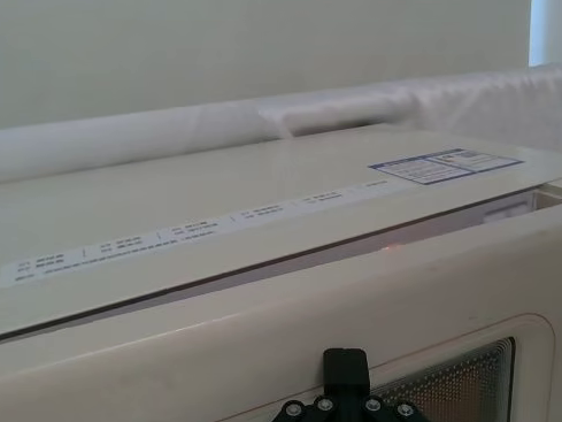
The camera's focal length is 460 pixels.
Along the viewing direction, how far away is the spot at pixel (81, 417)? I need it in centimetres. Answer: 15.9 centimeters
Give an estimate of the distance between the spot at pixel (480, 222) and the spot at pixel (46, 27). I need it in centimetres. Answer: 45.1 centimeters
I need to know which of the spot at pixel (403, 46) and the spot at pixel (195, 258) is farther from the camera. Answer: The spot at pixel (403, 46)
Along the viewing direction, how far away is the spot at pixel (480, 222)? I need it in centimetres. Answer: 24.5 centimeters
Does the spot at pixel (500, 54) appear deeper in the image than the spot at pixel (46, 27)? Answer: Yes
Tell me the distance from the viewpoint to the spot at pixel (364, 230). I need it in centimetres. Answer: 21.6 centimeters
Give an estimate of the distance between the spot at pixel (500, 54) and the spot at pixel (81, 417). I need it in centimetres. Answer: 85.2 centimeters
